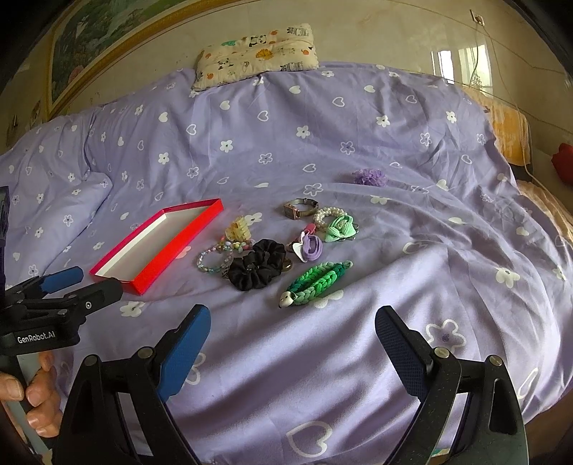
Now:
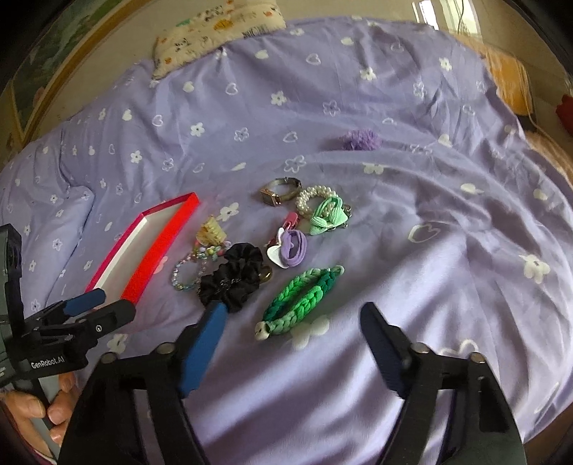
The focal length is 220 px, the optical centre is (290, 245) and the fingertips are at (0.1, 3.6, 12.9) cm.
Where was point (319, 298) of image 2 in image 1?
[334, 280]
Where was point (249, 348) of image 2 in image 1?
[274, 311]
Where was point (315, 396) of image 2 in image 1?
[331, 345]
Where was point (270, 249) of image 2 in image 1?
[295, 245]
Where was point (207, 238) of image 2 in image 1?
[235, 235]
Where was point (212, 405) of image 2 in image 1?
[236, 355]
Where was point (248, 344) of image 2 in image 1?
[272, 309]
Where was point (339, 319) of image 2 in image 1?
[350, 291]
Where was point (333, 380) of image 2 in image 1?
[346, 334]
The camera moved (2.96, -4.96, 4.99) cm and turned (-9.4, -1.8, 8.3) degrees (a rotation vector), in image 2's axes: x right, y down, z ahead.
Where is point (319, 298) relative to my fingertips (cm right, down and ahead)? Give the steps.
In image 1: (334, 280)
Lens distortion: small
Corrected for the turn = (334, 280) rotated by (9.4, 1.8, -8.3) degrees = (343, 237)
Disparity in y = 237 - 298 = -61 px
Pixels from centre = 237 - 245 = -8 px
Depth = (focal length * move down - pixels from centre * move ahead) / disparity = (220 * (-4.96) - (-8) * 4.99) / (-61) = (-1091.2 - (-39.92)) / (-61) = -1051.28 / (-61) = 17.2 cm
Right of the camera ~ 2.4 cm
Down from the camera ~ 4.3 cm
From the fingertips = (right, down, depth) - fingertips = (2.4, 4.3, 17.2) - (0.1, 3.6, 12.9) = (2.3, 0.7, 4.3) cm
Would closing now pinch that exact spot? no
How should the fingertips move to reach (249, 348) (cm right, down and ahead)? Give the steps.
In image 1: (274, 311)
Lens distortion: small
Corrected for the turn = (274, 311) rotated by (9.4, 1.8, -8.3) degrees = (288, 274)
Disparity in y = 274 - 348 = -74 px
Pixels from centre = 274 - 245 = 29 px
Depth = (focal length * move down - pixels from centre * move ahead) / disparity = (220 * (-4.96) - 29 * 4.99) / (-74) = (-1091.2 - 144.71) / (-74) = -1235.91 / (-74) = 16.7 cm
Right of the camera ~ -3.4 cm
Down from the camera ~ 8.6 cm
From the fingertips = (right, down, depth) - fingertips = (-3.4, 8.6, 16.7) - (0.1, 3.6, 12.9) = (-3.5, 5.0, 3.8) cm
Would closing now pinch that exact spot? no
